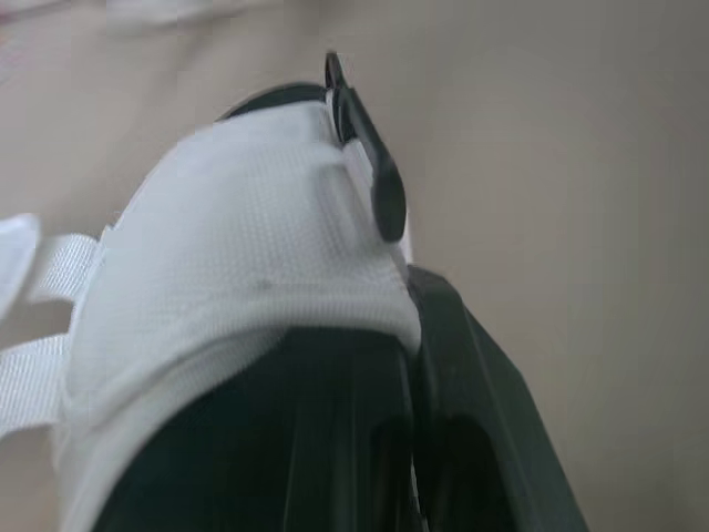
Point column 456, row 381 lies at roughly 5.9 cm from the camera.
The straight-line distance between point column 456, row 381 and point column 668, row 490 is 6.1 cm.
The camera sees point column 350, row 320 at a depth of 6.2 cm.
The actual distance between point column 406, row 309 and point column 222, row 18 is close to 31.0 cm.
